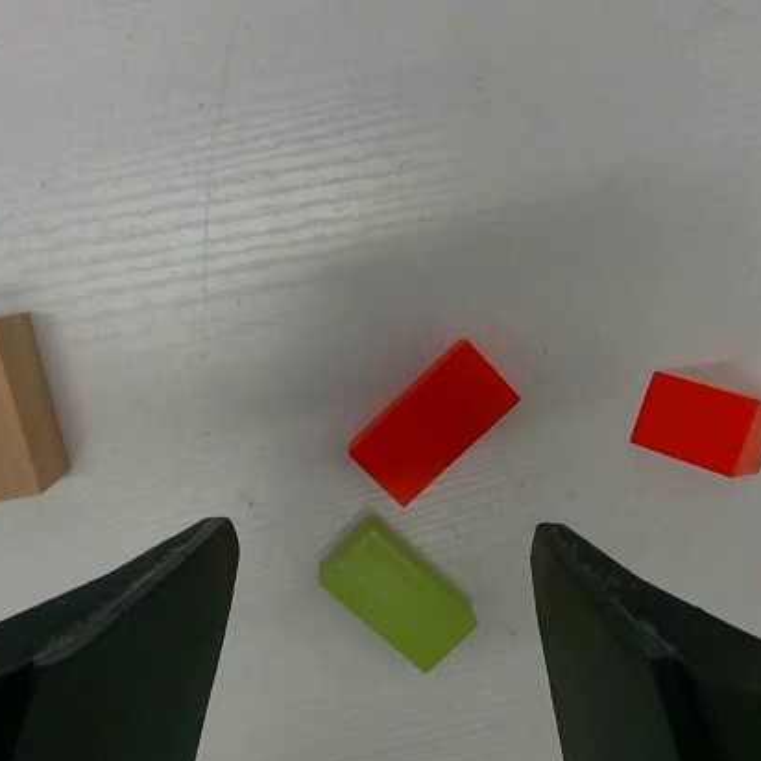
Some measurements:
If objects are stored in an array ordered by image column, with index 0 at the left, which gets the last index: the lime green block at (374, 573) or the bright red wooden block at (706, 425)?
=> the bright red wooden block
If you ran np.flipud on the photo, which side would the bright red wooden block at (706, 425) appear on, right or left?
=> right
Trimming the picture strip by strip from its bottom, does the bright red wooden block at (706, 425) survive longer than the lime green block at (374, 573)?
=> yes
